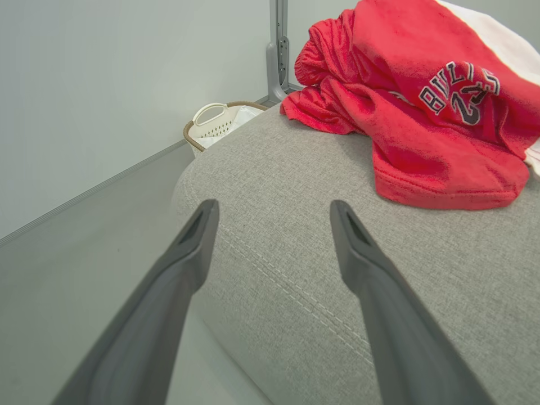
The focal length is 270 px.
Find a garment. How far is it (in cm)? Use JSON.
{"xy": [429, 112], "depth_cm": 20.2}
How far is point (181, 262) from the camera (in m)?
0.074
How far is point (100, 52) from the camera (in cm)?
51.9
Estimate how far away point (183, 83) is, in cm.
68.1
